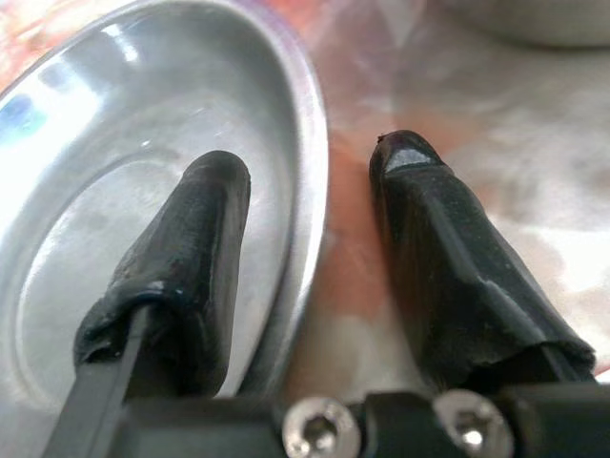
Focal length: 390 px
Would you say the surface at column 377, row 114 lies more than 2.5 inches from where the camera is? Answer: Yes.
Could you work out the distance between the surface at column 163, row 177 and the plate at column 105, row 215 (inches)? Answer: ~1.2 inches.
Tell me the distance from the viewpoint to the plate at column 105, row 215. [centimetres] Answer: ~15.3 centimetres.
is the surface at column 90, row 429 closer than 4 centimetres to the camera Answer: No.
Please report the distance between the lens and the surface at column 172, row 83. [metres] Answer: ~0.153 metres.
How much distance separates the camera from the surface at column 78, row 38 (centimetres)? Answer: ~15.3 centimetres.
